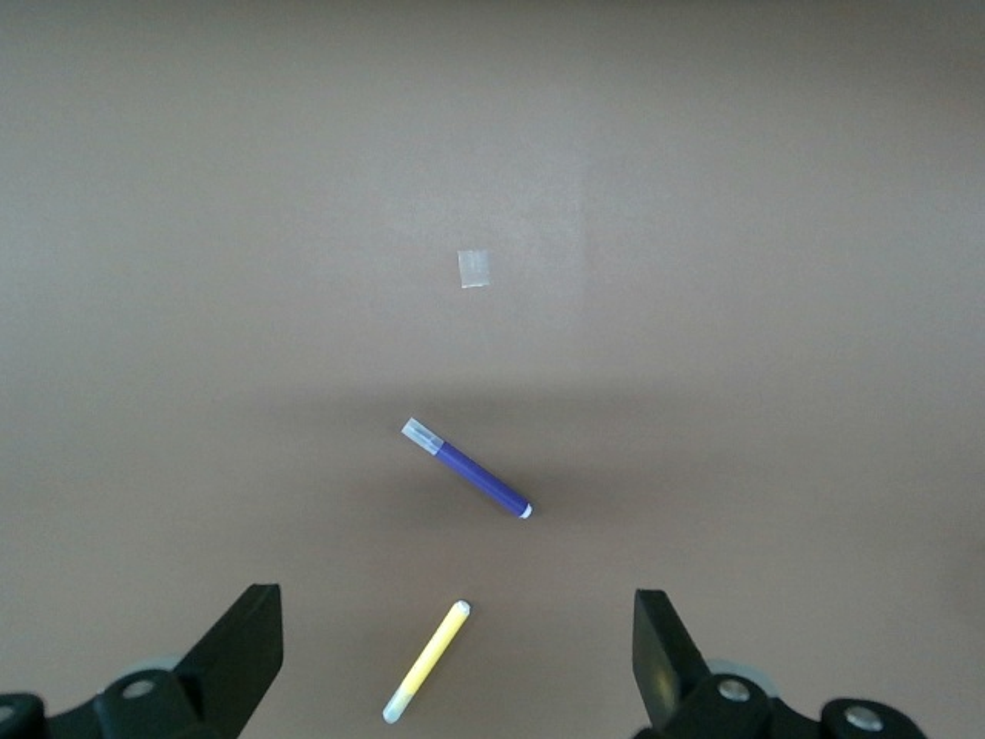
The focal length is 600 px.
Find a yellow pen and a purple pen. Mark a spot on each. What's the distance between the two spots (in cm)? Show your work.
Yellow pen: pixel (456, 616), depth ≈ 52.6 cm
Purple pen: pixel (416, 430), depth ≈ 51.3 cm
Gap in the image plane ≈ 16.9 cm
Depth gap = 52.6 - 51.3 = 1.3 cm
Distance = sqrt(gap in the image plane^2 + depth gap^2) = sqrt(16.9^2 + 1.3^2) = 16.9 cm
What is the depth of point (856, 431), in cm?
51.3
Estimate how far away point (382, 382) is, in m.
0.509
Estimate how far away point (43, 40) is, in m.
0.472
